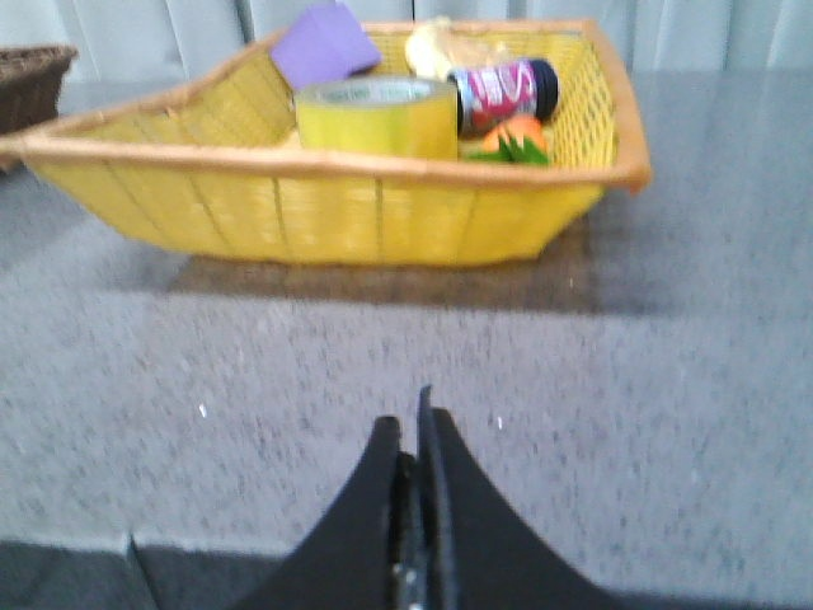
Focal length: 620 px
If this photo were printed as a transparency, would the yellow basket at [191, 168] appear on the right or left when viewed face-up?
Left.
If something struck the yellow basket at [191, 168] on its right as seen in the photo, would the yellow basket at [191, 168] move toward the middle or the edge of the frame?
The edge.
